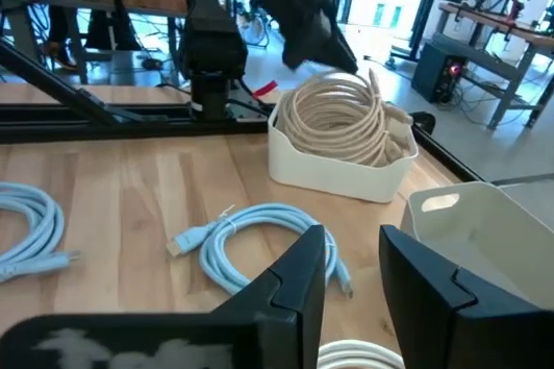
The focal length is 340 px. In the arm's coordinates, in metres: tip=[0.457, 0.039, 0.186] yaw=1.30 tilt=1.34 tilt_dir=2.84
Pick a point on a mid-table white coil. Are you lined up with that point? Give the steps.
Mid-table white coil: at (355, 359)
Spot straight below the gripper: below the picture
Offset right in the picture ≈ 0.040 m
Offset up in the picture ≈ 0.070 m
Picture right, in the arm's axes = (cos(yaw), sin(yaw)) = (cos(1.30), sin(1.30)) = (0.267, 0.964)
Picture up, in the arm's axes = (-sin(yaw), cos(yaw)) = (-0.964, 0.267)
Move = offset right · picture right + offset up · picture up = 0.040 · (0.267, 0.964) + 0.070 · (-0.964, 0.267) = (-0.057, 0.057) m
Target = tip + move = (0.457, 0.039) + (-0.057, 0.057) = (0.400, 0.096) m
Length of the move = √((-0.057)² + 0.057²) = 0.081 m
Lined up (within 0.02 m)? 0.081 ≥ 0.02, so no
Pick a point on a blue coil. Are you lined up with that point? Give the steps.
Blue coil: at (268, 245)
Spot straight below the gripper: below the picture
Offset right in the picture ≈ -0.048 m
Offset up in the picture ≈ 0.189 m
Picture right, in the arm's axes = (cos(yaw), sin(yaw)) = (cos(1.30), sin(1.30)) = (0.267, 0.964)
Picture up, in the arm's axes = (-sin(yaw), cos(yaw)) = (-0.964, 0.267)
Move = offset right · picture right + offset up · picture up = -0.048 · (0.267, 0.964) + 0.189 · (-0.964, 0.267) = (-0.195, 0.004) m
Target = tip + move = (0.457, 0.039) + (-0.195, 0.004) = (0.262, 0.043) m
Length of the move = √((-0.195)² + 0.004²) = 0.195 m
Lined up (within 0.02 m)? 0.195 ≥ 0.02, so no
